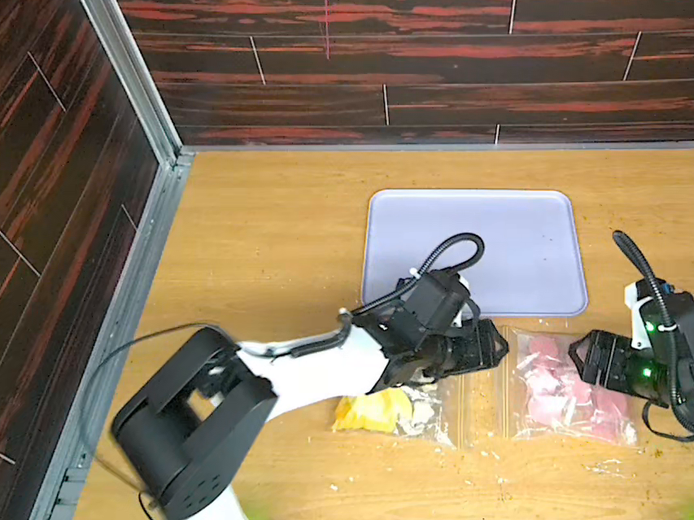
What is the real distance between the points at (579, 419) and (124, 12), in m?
0.981
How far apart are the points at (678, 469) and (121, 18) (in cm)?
112.6
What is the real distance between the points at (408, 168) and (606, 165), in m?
0.397
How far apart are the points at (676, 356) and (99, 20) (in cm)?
100.0
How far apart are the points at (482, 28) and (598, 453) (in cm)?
69.2
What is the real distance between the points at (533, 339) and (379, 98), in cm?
52.6
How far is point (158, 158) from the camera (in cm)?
123.9
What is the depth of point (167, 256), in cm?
105.5
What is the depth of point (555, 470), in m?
0.834
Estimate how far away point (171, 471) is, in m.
0.453
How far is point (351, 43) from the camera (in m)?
1.047
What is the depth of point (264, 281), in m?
1.029
